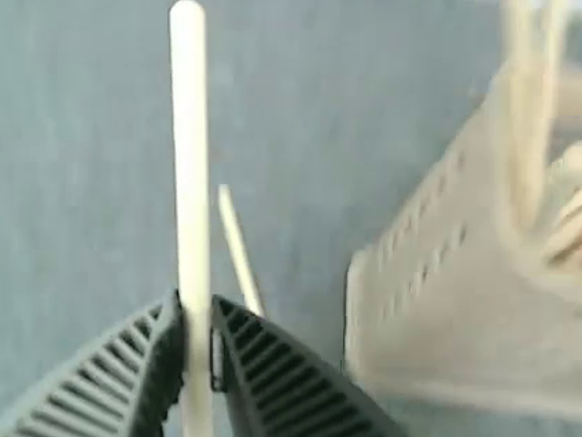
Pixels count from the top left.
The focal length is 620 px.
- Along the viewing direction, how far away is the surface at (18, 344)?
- 11.1 in
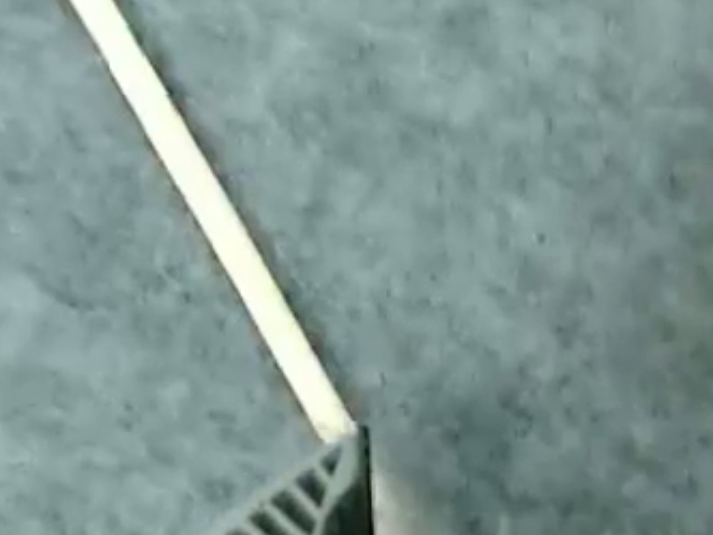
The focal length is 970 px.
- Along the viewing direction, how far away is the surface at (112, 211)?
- 6.1 in
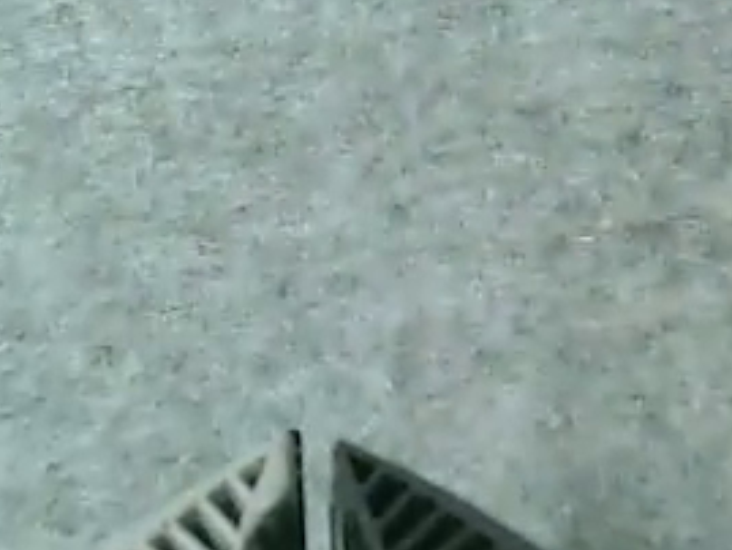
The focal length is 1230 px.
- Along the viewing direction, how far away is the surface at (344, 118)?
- 9.5 in
